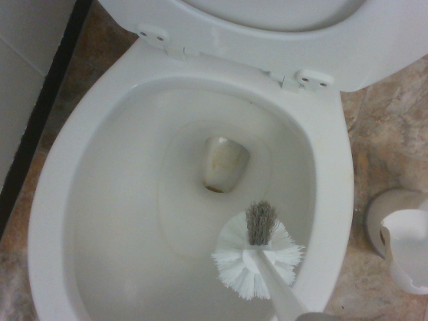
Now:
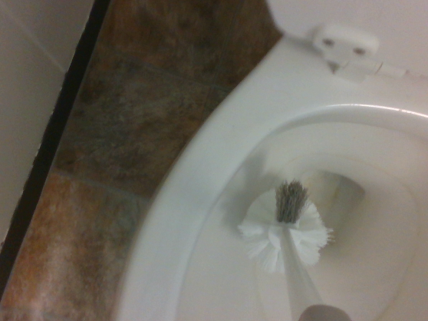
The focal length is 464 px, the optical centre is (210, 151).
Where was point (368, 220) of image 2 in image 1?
[252, 174]
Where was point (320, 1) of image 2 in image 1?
[126, 10]
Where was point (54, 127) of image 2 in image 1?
[38, 116]
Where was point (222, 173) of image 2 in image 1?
[98, 117]
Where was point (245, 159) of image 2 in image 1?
[114, 109]
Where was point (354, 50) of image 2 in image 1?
[158, 38]
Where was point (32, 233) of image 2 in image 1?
[24, 195]
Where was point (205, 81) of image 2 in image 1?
hidden
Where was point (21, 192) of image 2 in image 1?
[12, 160]
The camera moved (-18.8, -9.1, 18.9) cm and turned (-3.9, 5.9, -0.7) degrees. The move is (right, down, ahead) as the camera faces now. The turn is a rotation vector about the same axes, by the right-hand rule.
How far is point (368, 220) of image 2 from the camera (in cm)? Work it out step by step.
In image 1: (252, 174)
Lens distortion: small
With the camera's turn undone = (252, 174) rotated by (3.9, -5.9, 0.7) degrees = (204, 143)
Parallax in x = 204 - 368 = -164 px
Pixels from centre = 204 - 210 = -6 px
Depth = (focal length · move right - pixels from centre · move ahead) / parallax = (464 · (-18.8) - (-6) · 18.9) / (-164) = (-8723.2 - (-113.4)) / (-164) = -8609.8 / (-164) = 52.5 cm
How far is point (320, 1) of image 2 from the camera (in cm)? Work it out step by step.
In image 1: (126, 10)
Lens distortion: small
With the camera's turn undone = (126, 10) rotated by (3.9, -5.9, 0.7) degrees = (75, -31)
Parallax in x = 75 - 320 = -245 px
Pixels from centre = 75 - 210 = -135 px
Depth = (focal length · move right - pixels from centre · move ahead) / parallax = (464 · (-18.8) - (-135) · 18.9) / (-245) = (-8723.2 - (-2551.5)) / (-245) = -6171.7 / (-245) = 25.2 cm
